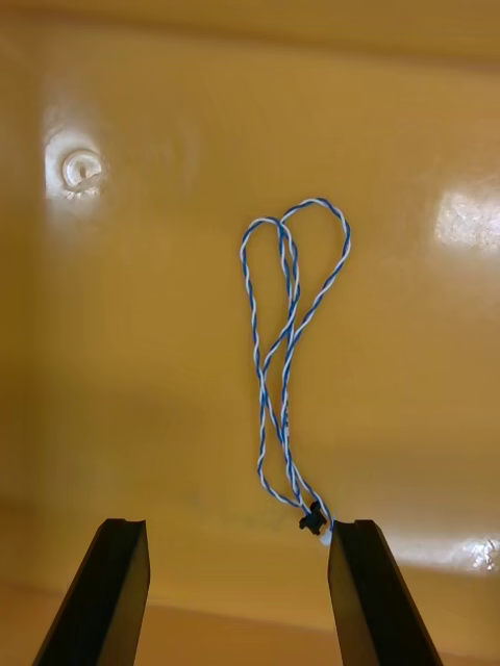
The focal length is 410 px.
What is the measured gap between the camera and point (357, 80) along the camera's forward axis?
0.154m

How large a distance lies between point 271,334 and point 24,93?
14.0 centimetres

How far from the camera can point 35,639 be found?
0.196m

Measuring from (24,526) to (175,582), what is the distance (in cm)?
8.3

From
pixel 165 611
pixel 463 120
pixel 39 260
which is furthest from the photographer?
pixel 165 611

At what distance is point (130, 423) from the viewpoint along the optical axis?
19.2cm

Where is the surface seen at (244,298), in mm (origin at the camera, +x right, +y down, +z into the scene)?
(1, -15, 176)

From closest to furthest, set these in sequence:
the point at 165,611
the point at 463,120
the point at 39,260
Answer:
the point at 463,120 < the point at 39,260 < the point at 165,611

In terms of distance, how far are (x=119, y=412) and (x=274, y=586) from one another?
0.119m

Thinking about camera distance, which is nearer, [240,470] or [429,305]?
[429,305]

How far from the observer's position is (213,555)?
20.6 centimetres

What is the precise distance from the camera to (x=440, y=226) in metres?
0.164

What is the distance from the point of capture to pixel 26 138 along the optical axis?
0.167 meters

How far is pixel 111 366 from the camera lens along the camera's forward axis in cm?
18.7

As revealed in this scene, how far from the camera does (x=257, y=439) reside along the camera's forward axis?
19.0 cm

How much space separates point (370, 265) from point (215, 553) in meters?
0.158

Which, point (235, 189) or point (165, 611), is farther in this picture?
point (165, 611)

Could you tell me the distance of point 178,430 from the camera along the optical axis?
19.2cm

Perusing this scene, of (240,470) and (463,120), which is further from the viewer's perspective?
(240,470)

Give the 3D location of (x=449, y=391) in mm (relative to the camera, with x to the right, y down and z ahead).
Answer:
(91, 26, 179)

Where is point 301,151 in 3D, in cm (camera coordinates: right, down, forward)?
(2.4, -7.1, 16.1)

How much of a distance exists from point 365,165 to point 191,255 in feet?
0.256

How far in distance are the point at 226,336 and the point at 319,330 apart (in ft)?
0.131
